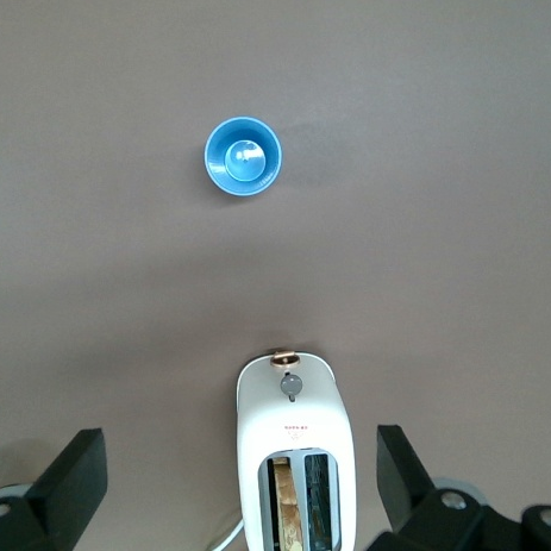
[INFO] fingertips → the white toaster located at (293, 444) (inches): 13.8
